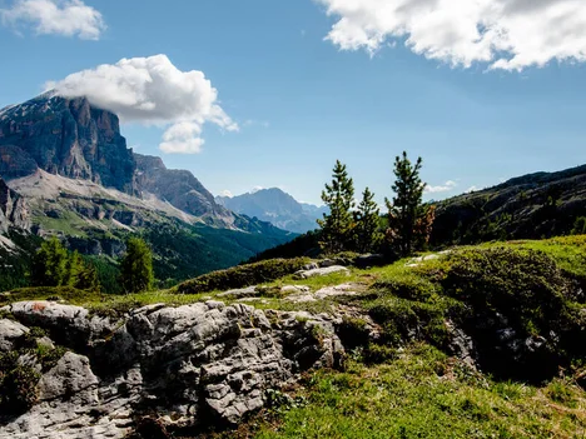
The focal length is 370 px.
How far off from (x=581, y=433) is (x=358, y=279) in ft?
57.6

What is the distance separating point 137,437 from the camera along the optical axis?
13.1 metres

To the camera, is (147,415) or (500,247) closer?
(147,415)

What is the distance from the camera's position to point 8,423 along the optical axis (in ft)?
41.3

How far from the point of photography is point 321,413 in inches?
557

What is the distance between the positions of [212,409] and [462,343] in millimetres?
13763

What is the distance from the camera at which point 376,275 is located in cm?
3050

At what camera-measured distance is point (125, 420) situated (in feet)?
43.9

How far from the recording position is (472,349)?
19739 millimetres

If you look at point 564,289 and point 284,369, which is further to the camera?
point 564,289

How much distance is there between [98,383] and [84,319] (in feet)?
9.73

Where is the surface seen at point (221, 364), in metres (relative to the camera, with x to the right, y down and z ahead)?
(-2.91, 6.02, 15.61)

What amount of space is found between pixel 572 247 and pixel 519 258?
31.1 ft

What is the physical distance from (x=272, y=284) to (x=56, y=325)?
50.9 ft

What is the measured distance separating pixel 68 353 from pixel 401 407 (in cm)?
1297

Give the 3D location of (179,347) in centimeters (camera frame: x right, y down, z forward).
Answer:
(-455, 521, 1548)

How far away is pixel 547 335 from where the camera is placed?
65.0ft

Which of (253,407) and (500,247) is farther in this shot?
(500,247)

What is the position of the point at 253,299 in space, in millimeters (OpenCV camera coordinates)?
(-2349, 4972, 23078)

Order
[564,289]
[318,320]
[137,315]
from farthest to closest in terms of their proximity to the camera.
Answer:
[564,289], [318,320], [137,315]

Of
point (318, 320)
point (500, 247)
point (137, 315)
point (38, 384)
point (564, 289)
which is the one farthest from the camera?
point (500, 247)

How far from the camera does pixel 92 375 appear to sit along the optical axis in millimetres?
14488

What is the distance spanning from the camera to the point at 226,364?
51.5 ft
